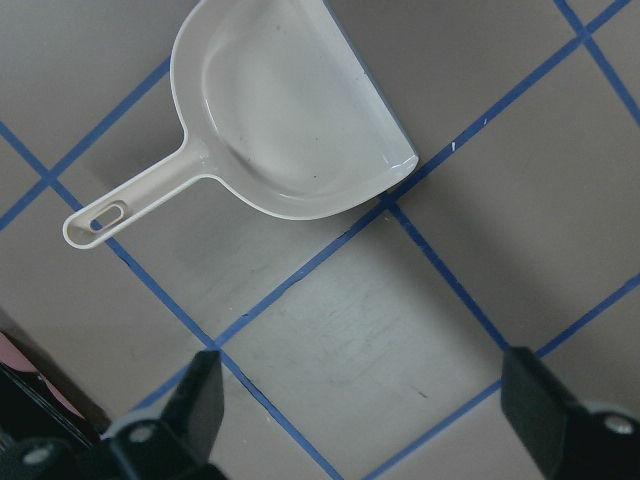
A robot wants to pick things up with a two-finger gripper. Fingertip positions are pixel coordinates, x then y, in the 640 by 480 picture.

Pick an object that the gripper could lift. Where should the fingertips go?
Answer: [[144, 158], [173, 215]]

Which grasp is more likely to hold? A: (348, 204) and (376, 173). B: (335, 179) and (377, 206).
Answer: B

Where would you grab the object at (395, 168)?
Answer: [[350, 175], [367, 207]]

